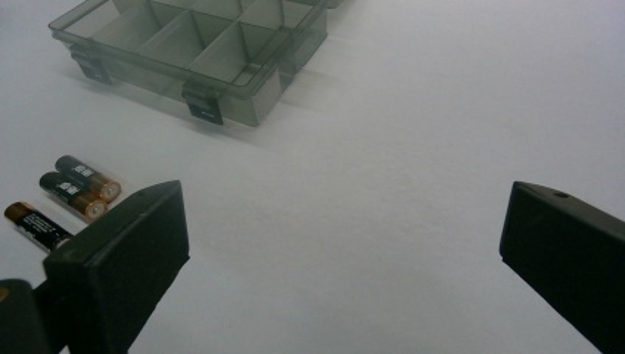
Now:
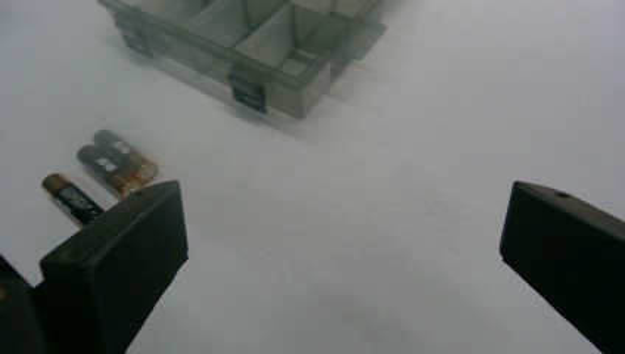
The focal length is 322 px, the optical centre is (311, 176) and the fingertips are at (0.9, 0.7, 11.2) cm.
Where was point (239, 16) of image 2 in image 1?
[192, 39]
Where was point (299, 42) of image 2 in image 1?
[251, 56]
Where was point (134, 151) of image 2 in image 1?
[96, 172]
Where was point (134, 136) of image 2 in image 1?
[95, 160]
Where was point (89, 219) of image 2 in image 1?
[53, 241]
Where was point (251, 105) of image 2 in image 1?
[208, 119]
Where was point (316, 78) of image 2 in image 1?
[264, 86]
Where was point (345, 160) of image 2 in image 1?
[301, 160]
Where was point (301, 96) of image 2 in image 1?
[252, 104]
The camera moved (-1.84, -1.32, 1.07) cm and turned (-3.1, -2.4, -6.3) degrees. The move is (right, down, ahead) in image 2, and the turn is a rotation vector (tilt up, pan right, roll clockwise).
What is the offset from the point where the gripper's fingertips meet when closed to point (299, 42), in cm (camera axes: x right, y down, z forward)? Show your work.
Match in image 1: (251, 56)
Lens distortion: small
Corrected for the turn = (251, 56) rotated by (3.1, 2.4, 6.3) degrees = (278, 31)
Disparity in x = 278 - 299 = -21 px
Pixels from centre = 278 - 311 = -33 px
Depth = (focal length * move right - pixels from centre * move ahead) / disparity = (322 * (-1.84) - (-33) * 1.07) / (-21) = (-592.48 - (-35.31)) / (-21) = -557.17 / (-21) = 26.5 cm
Right of the camera = (x - centre x) * depth / focal length = (299 - 311) * 26.5 / 322 = -1.0 cm
Down from the camera = (y - centre y) * depth / focal length = (42 - 176) * 26.5 / 322 = -11.0 cm
From the fingertips = (right, down, depth) - fingertips = (-1.0, -11.0, 26.5) - (0.9, 0.7, 11.2) = (-1.9, -11.7, 15.3) cm
If I closed now, would that point be between the fingertips? no
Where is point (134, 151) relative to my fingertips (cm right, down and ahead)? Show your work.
Match in image 1: (96, 172)
Lens distortion: small
Corrected for the turn = (96, 172) rotated by (3.1, 2.4, 6.3) degrees = (117, 133)
Disparity in y = 133 - 151 = -18 px
Pixels from centre = 133 - 176 = -43 px
Depth = (focal length * move down - pixels from centre * move ahead) / disparity = (322 * (-1.32) - (-43) * 1.07) / (-18) = (-425.04 - (-46.01)) / (-18) = -379.03 / (-18) = 21.1 cm
Right of the camera = (x - centre x) * depth / focal length = (134 - 311) * 21.1 / 322 = -11.6 cm
Down from the camera = (y - centre y) * depth / focal length = (151 - 176) * 21.1 / 322 = -1.6 cm
From the fingertips = (right, down, depth) - fingertips = (-11.6, -1.6, 21.1) - (0.9, 0.7, 11.2) = (-12.5, -2.3, 9.9) cm
If I closed now, would that point be between the fingertips? no
